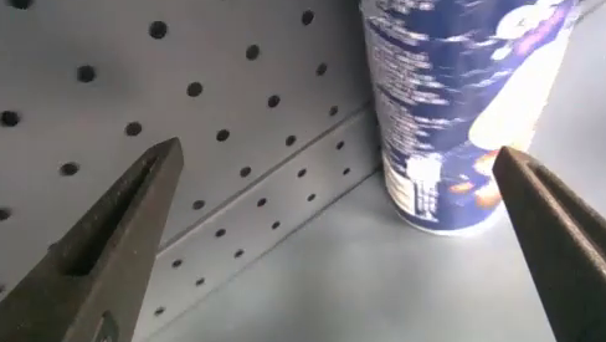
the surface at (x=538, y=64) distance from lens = 13.5 cm
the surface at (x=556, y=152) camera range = 24.0 cm
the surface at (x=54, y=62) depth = 11.4 cm
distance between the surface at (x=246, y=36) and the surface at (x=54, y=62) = 6.1 cm
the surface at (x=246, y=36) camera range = 14.5 cm
